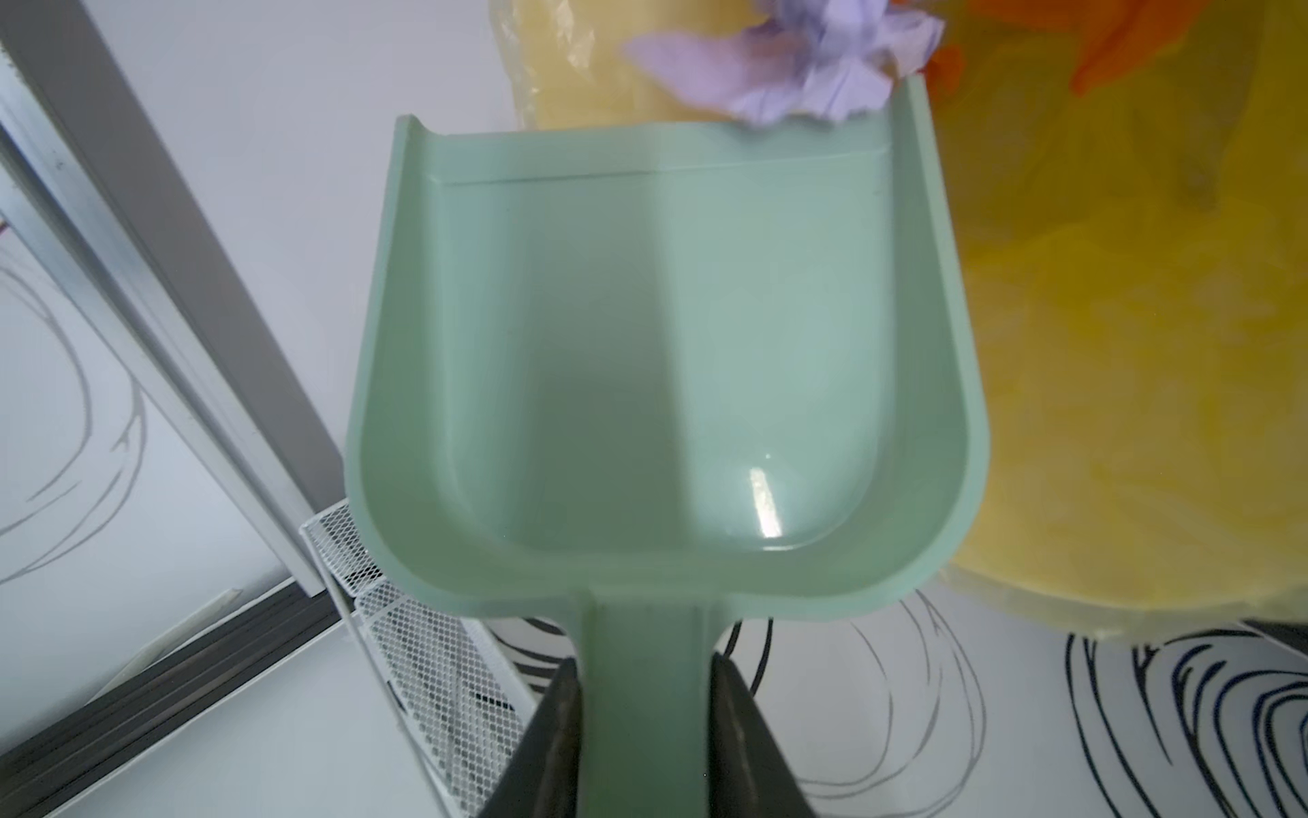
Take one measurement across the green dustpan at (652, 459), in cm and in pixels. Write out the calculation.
Real size ≈ 13.8 cm
Endpoints: (347, 483), (987, 433)
Size in pixels = √((987 − 347)² + (483 − 433)²) = 642 px
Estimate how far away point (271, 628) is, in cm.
31.7
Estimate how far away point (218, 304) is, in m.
0.257
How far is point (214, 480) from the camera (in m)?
0.256
